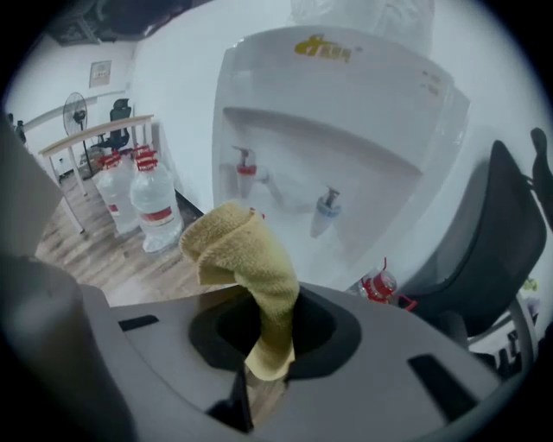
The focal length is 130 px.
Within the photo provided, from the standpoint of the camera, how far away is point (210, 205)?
819 millimetres

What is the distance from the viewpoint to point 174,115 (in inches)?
24.57

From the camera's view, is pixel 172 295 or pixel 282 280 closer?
pixel 282 280

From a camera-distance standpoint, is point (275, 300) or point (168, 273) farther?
point (168, 273)

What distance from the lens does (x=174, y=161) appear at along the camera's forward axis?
0.848m

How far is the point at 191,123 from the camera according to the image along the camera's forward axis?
0.582m

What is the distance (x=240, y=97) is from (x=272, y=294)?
0.212m

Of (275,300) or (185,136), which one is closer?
(275,300)

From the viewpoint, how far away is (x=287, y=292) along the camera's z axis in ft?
0.254

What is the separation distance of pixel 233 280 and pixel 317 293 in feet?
0.188

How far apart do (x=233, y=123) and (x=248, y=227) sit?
173mm

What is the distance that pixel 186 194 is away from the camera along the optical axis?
952mm

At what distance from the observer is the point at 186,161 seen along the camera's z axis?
76.3cm

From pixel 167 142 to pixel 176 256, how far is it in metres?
0.926

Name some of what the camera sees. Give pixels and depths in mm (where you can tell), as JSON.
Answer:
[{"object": "water dispenser", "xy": [346, 121]}, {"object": "yellow cloth", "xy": [238, 246], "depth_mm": 70}]

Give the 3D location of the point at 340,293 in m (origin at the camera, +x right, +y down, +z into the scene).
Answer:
(0.041, 0.049, 0.074)

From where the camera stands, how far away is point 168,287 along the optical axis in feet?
1.710

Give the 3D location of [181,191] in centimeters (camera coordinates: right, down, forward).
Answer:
(-84.8, -23.7, 98.5)
